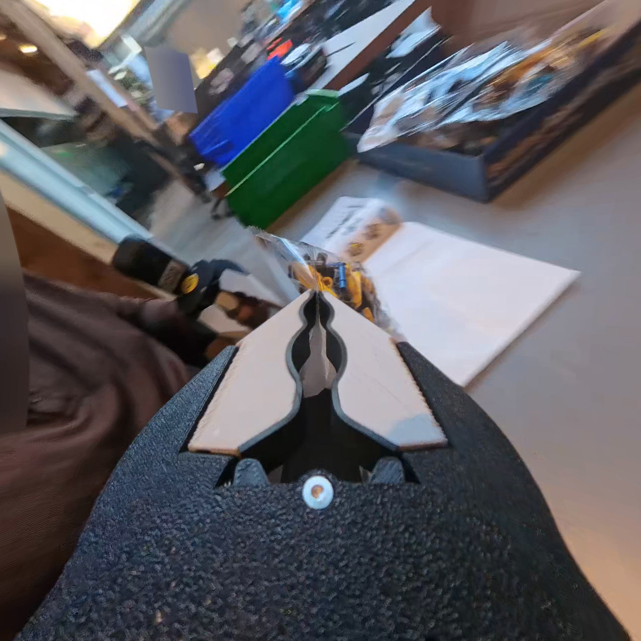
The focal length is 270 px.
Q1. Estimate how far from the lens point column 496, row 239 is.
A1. 27 cm

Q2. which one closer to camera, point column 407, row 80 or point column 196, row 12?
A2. point column 407, row 80

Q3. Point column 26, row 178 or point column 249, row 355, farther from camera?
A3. point column 26, row 178

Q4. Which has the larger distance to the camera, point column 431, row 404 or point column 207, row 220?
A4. point column 207, row 220

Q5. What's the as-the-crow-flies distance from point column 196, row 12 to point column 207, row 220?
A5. 388 cm

